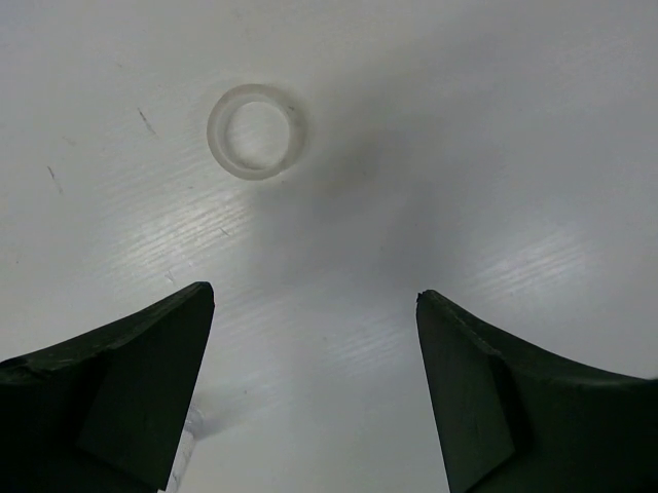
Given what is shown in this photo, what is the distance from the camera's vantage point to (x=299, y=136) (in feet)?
0.771

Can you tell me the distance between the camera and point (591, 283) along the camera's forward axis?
26.2 centimetres

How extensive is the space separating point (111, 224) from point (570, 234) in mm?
284

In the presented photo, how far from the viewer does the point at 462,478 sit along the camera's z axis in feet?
0.325

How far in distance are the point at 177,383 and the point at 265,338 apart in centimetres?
14.4

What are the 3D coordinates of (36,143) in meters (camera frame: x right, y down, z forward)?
(-0.168, -0.062, 0.229)

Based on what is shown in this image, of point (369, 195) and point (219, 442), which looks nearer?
point (369, 195)

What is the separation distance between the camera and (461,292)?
0.259 m

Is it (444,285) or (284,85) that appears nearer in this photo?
(284,85)

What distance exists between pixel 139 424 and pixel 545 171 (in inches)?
9.84

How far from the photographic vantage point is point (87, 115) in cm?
22.8

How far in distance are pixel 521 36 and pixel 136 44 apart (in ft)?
0.714

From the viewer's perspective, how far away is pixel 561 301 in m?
0.264

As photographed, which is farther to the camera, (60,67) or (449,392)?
(60,67)

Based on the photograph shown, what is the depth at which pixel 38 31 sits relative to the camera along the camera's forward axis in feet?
0.714

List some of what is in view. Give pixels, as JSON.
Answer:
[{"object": "ring", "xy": [217, 135]}]

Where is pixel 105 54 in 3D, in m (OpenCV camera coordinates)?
(-0.124, -0.109, 0.222)

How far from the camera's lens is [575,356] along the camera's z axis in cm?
27.3
